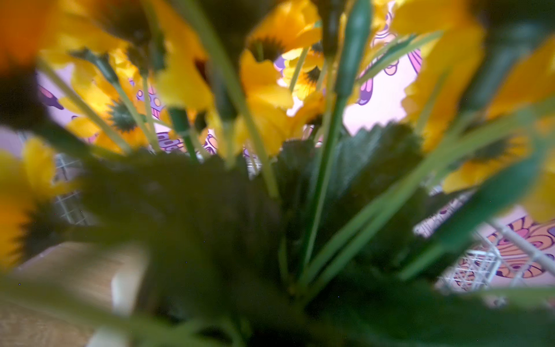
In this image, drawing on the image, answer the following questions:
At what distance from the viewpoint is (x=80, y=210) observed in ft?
0.181

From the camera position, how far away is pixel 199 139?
0.078 metres

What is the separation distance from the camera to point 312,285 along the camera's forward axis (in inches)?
2.74

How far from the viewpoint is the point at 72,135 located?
0.059 metres

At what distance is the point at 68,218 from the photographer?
0.065m
